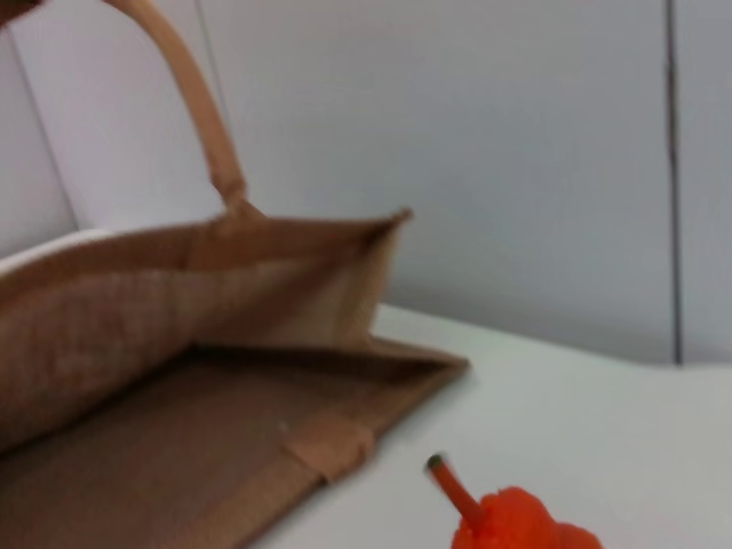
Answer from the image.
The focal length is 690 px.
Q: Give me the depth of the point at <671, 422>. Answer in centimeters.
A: 35.6 cm
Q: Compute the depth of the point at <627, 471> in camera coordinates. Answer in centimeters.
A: 32.9 cm
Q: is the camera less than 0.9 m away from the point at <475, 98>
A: yes
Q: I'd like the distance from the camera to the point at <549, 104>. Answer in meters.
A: 0.400 m
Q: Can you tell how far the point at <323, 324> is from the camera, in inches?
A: 17.0 in
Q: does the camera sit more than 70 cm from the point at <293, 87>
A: no
